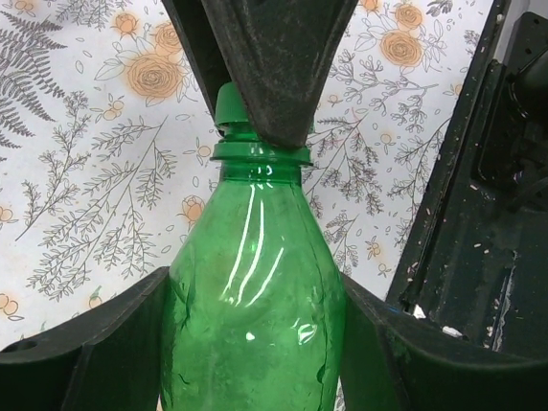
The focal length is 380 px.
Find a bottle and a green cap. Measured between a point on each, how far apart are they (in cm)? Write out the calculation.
Bottle: pixel (254, 323), depth ≈ 9.7 cm
Green cap: pixel (242, 144), depth ≈ 10.6 cm
Gap in the image plane ≈ 4.9 cm
Depth gap = 10.6 - 9.7 = 0.9 cm
Total distance = √(gap in the image plane² + depth gap²) = √(4.9² + 0.9²) = 5.0 cm
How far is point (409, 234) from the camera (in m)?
0.287
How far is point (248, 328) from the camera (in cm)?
9.7
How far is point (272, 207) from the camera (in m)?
0.107
